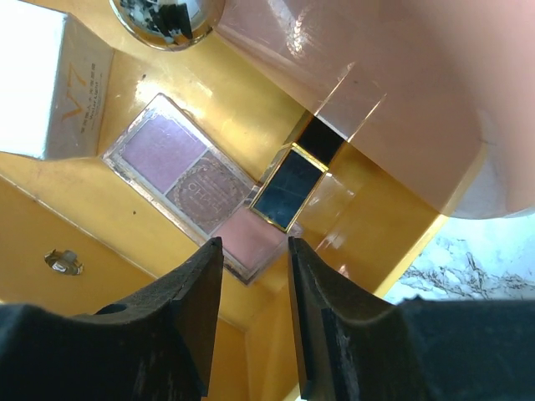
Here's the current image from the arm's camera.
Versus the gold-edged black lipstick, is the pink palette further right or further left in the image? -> left
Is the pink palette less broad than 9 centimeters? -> Yes.
